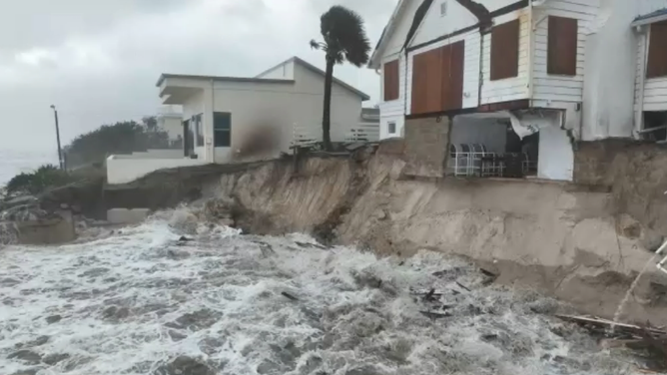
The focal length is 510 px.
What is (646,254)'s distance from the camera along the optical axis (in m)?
9.64

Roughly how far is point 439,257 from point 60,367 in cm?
889

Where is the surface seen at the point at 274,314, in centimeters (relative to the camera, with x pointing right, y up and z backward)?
(-113, -243, -970)

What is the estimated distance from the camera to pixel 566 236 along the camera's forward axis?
10.9 metres

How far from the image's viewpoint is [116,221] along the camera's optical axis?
1977 centimetres

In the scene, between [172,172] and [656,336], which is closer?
[656,336]

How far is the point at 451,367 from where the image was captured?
7.71 metres

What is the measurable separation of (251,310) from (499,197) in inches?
264

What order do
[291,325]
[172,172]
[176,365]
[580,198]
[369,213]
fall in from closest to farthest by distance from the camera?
[176,365] < [291,325] < [580,198] < [369,213] < [172,172]

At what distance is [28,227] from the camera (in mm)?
16297

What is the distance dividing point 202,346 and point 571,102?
970cm

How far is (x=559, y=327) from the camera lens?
30.3 feet

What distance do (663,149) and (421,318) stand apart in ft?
19.8

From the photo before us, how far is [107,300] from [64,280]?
2285 mm

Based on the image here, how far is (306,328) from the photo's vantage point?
9.09 metres

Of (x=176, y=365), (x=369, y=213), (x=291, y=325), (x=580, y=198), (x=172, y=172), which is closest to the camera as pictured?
(x=176, y=365)

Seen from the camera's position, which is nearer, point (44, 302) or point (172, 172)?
point (44, 302)

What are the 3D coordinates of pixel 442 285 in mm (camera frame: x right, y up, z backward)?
(2488, -2238, -11562)

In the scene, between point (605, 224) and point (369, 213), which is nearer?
point (605, 224)

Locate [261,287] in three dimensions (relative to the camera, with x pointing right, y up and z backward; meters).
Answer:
(-1.59, -2.20, -11.16)

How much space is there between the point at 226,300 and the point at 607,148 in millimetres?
8817

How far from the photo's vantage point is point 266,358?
798 centimetres

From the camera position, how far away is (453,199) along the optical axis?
1392 centimetres
